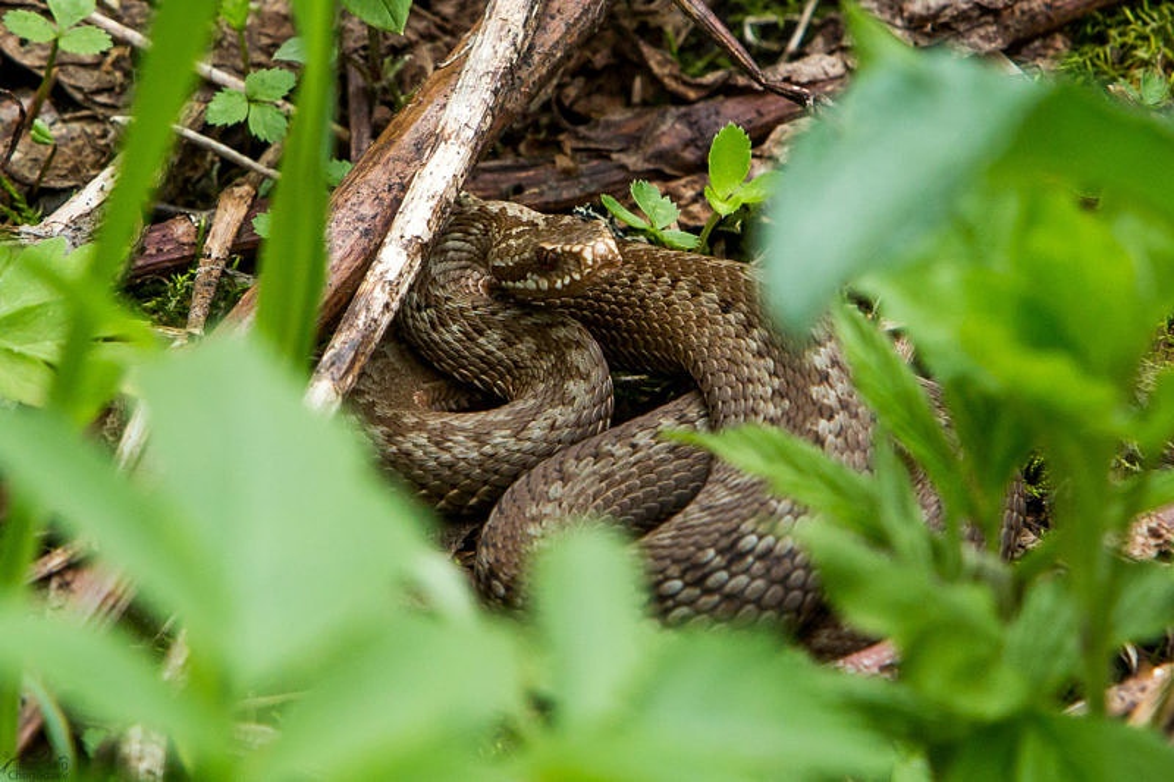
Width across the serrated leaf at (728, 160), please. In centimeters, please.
1.1 cm
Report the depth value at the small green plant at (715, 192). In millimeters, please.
404 mm
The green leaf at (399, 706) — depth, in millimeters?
192 mm
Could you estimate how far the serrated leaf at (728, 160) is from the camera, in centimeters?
39.7 cm
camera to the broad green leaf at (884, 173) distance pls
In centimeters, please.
19.7 cm
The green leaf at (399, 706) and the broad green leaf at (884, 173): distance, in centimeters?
9.4 cm
